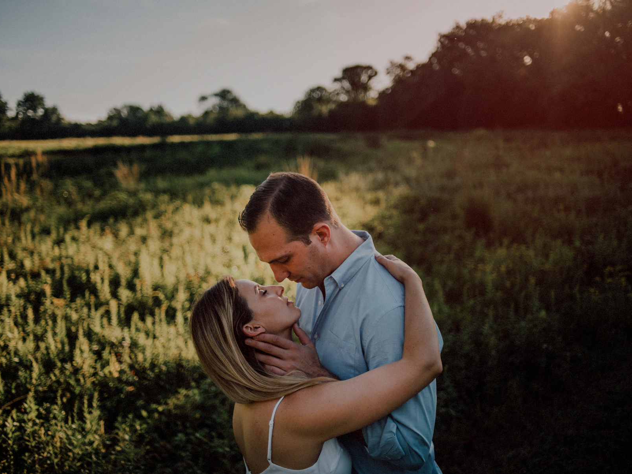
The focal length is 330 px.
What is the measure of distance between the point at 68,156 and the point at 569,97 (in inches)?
805

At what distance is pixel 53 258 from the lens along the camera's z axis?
638 centimetres

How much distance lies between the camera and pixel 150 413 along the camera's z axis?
3.50 metres

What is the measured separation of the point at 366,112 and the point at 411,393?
48.8 metres

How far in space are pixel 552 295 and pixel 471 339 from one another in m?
1.54

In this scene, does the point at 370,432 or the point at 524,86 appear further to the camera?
the point at 524,86

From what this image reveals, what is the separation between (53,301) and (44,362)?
1.68m

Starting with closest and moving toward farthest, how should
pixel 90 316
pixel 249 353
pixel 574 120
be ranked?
pixel 249 353, pixel 90 316, pixel 574 120

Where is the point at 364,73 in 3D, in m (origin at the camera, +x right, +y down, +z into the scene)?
(10.79, -36.02, 72.83)

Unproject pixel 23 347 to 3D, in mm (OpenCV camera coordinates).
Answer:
(-3390, 1282, 3794)

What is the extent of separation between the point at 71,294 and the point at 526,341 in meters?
6.97

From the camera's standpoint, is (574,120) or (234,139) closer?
(574,120)

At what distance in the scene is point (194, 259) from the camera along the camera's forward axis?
6825mm

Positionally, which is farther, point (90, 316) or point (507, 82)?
point (507, 82)

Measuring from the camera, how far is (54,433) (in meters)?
2.89

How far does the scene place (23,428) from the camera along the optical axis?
10.1ft

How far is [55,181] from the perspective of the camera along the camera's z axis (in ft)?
36.1

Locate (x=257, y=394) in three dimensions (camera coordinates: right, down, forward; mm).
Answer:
(-300, 801, 1678)

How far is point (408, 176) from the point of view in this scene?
15265 millimetres

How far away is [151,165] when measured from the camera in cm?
2300

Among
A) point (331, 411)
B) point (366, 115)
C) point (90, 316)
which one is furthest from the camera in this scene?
point (366, 115)

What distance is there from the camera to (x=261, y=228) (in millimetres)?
2026

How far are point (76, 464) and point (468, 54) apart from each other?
40582 millimetres
